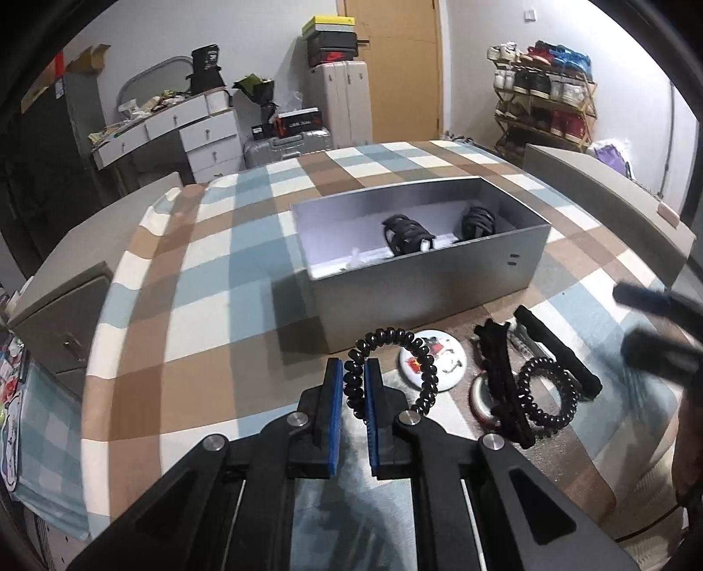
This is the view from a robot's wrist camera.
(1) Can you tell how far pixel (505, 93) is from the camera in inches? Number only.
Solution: 42.6
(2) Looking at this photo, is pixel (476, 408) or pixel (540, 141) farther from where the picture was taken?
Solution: pixel (540, 141)
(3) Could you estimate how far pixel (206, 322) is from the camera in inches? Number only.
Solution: 8.0
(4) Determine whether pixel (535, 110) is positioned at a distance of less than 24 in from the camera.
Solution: no
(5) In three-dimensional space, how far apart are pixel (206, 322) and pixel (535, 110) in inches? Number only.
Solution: 72.2
